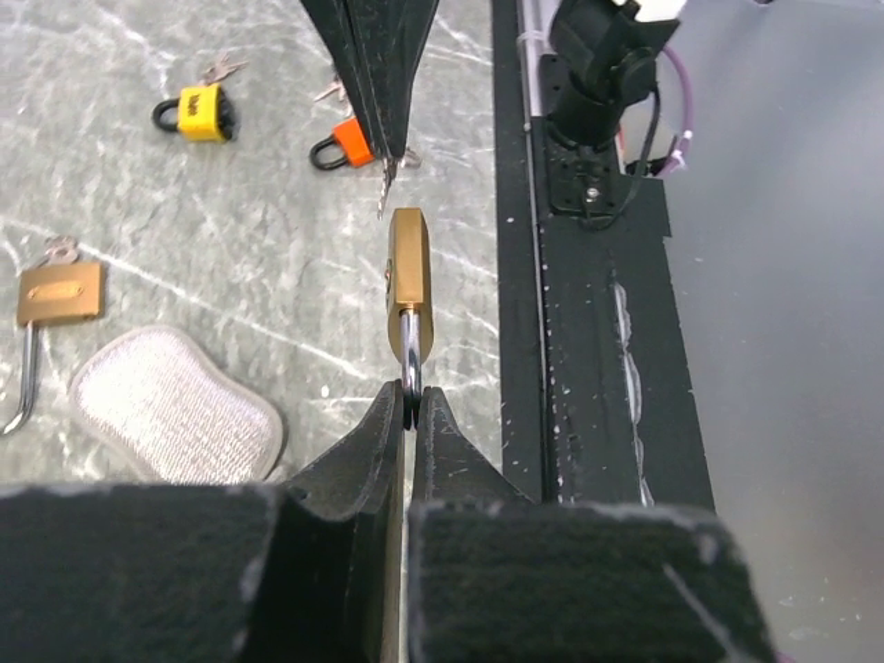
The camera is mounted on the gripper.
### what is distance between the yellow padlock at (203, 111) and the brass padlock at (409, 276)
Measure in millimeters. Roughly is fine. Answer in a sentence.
It comes to 425 mm.

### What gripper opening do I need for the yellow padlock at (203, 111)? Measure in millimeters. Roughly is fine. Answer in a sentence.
My estimate is 50 mm.

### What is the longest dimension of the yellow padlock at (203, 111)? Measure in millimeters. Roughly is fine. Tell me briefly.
Roughly 74 mm.

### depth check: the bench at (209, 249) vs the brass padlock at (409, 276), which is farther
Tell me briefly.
The bench, by depth.

